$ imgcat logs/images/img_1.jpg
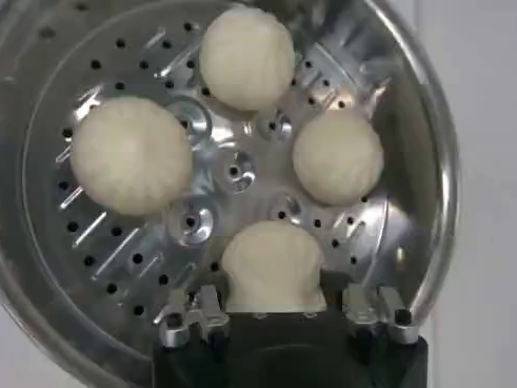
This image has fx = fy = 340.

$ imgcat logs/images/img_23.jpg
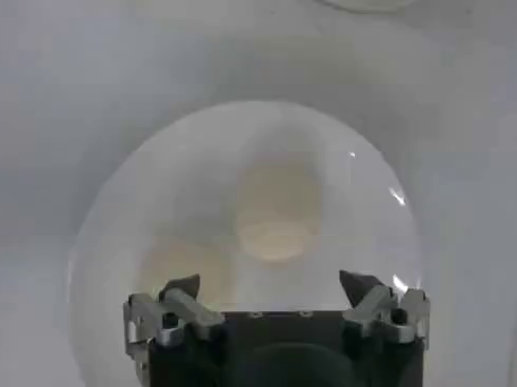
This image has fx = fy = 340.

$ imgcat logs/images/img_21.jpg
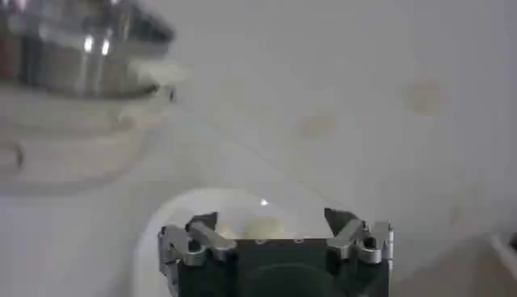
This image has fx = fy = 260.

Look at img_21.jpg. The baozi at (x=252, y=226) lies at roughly forty-five centimetres from the camera.
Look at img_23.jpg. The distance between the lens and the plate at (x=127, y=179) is twenty-six centimetres.
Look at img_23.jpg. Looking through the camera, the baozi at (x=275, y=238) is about thirty-one centimetres away.
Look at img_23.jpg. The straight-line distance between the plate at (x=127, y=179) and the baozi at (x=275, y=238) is thirteen centimetres.
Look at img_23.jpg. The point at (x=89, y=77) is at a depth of twenty-six centimetres.
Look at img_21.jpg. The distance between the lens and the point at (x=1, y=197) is thirty centimetres.
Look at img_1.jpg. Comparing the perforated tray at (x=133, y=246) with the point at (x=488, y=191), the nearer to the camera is the perforated tray at (x=133, y=246).
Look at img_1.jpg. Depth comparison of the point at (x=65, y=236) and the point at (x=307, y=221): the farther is the point at (x=307, y=221).
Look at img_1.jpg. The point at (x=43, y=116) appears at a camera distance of twenty-two centimetres.
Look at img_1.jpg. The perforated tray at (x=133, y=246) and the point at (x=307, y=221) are thirteen centimetres apart.
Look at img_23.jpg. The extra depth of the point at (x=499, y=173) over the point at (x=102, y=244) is fourteen centimetres.
